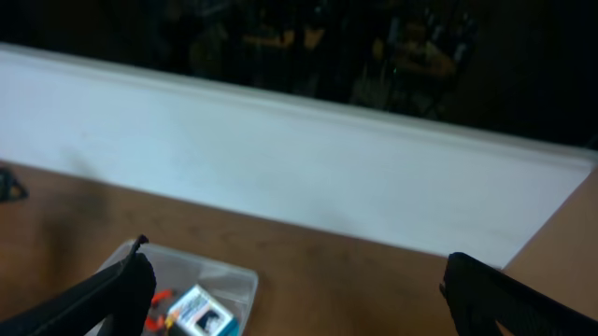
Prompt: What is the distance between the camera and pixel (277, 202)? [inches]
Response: Seen from the camera, pixel (277, 202) lies at a depth of 34.1 inches.

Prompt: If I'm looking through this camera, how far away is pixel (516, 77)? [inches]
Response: The z-distance from the camera to pixel (516, 77) is 24.4 inches.

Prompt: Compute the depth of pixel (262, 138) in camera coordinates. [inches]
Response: Along the camera's viewing axis, pixel (262, 138) is 29.6 inches out.

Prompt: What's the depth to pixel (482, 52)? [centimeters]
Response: In camera coordinates, pixel (482, 52) has a depth of 60.3 centimeters.

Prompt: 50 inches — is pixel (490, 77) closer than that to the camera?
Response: Yes.

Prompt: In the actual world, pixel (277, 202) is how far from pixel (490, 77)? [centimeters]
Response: The distance of pixel (277, 202) from pixel (490, 77) is about 59.2 centimeters.

